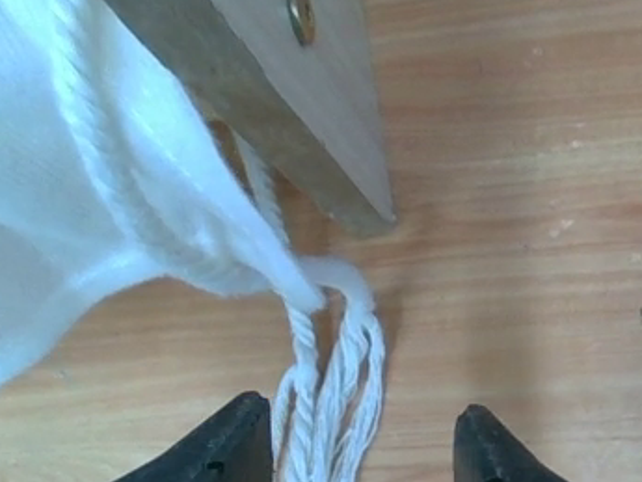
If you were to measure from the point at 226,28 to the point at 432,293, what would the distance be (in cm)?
14.0

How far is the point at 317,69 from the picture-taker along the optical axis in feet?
0.547

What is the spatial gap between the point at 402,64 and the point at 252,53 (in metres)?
0.141

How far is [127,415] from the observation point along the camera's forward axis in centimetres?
25.6

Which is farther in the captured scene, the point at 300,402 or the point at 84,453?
the point at 84,453

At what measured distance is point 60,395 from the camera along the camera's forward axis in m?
0.263

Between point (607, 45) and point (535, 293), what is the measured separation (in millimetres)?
78

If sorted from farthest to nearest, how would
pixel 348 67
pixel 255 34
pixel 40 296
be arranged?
pixel 348 67
pixel 40 296
pixel 255 34

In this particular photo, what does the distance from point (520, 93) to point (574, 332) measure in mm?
74

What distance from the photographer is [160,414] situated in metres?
0.253

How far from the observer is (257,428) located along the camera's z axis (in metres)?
0.139

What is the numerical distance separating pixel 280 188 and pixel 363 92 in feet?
0.146

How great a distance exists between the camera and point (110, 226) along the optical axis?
0.169 meters

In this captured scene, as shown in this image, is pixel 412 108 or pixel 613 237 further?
pixel 412 108

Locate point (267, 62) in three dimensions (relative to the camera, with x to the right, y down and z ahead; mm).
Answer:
(-8, -28, 129)

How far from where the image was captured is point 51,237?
169mm

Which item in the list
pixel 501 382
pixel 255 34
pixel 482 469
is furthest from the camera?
pixel 501 382

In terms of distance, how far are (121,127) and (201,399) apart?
0.463ft

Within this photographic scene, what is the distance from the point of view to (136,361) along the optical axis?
0.259 meters

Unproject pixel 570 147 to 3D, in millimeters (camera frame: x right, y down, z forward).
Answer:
(75, -28, 237)

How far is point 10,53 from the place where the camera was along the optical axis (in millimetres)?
146

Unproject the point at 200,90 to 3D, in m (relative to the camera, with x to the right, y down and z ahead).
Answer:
(-0.018, -0.023, 0.128)
